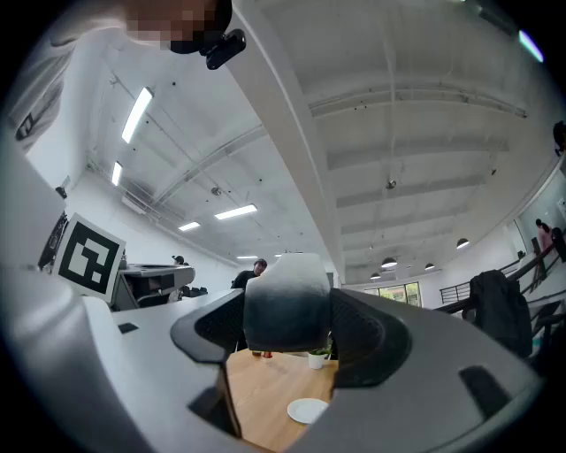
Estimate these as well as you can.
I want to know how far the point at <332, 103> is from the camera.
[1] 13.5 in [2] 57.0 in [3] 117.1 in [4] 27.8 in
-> 2
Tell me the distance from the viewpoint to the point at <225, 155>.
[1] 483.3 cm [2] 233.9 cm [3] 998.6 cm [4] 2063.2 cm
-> 2
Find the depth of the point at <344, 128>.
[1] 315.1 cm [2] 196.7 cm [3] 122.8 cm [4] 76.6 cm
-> 2
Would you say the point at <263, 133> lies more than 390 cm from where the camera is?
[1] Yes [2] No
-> 2
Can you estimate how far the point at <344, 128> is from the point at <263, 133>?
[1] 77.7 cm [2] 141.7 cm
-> 2
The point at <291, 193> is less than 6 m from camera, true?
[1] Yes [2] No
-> 1
